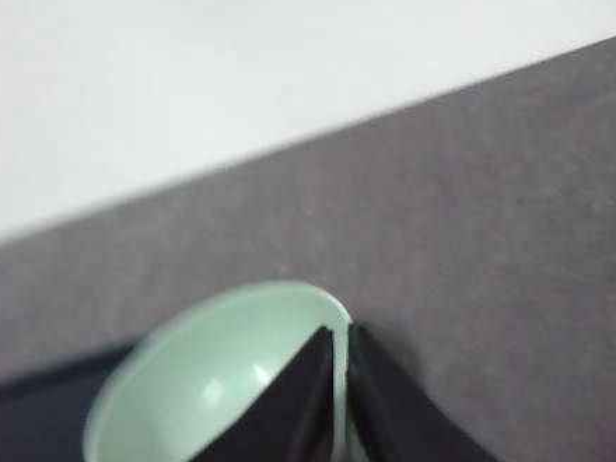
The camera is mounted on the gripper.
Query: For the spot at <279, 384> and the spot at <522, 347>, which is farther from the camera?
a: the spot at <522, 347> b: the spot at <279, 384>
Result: a
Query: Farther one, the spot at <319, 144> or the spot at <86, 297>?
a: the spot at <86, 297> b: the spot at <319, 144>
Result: b
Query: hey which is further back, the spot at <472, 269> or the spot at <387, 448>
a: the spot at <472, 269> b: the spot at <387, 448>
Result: a
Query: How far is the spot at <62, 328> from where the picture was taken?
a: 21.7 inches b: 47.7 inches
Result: a
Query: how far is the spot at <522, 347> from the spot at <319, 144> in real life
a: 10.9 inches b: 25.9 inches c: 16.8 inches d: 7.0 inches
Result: c
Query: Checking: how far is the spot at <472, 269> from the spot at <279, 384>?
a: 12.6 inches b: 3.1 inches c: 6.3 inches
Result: a
